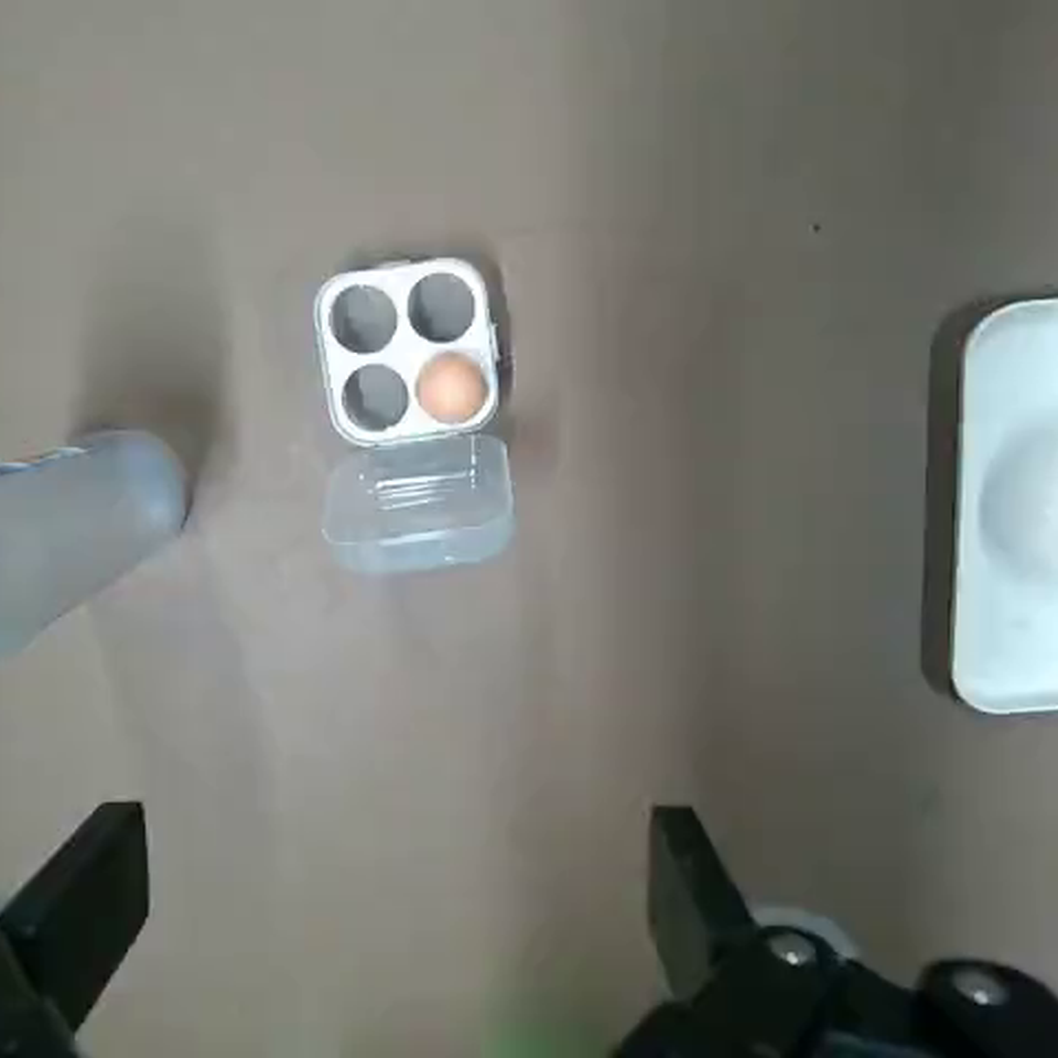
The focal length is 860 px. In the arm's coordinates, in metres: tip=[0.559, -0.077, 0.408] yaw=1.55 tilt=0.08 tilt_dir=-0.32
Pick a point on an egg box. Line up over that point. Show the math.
Egg box: pixel (424, 501)
Where the gripper would land: (455, 527)
Offset right in the image ≈ -0.022 m
Offset up in the image ≈ -0.001 m
Image right, in the arm's axes = (cos(yaw), sin(yaw)) = (cos(1.55), sin(1.55)) = (0.021, 1.000)
Image up, in the arm's axes = (-sin(yaw), cos(yaw)) = (-1.000, 0.021)
Move = offset right × image right + offset up × image up = -0.022 × (0.021, 1.000) + (-0.001) × (-1.000, 0.021) = (0.001, -0.022) m
Target = tip + move = (0.559, -0.077) + (0.001, -0.022) = (0.560, -0.099) m
Distance to move = √(0.001² + (-0.022)²) = 0.022 m
Lined up before moving (within 0.02 m)? 0.022 ≥ 0.02, so no
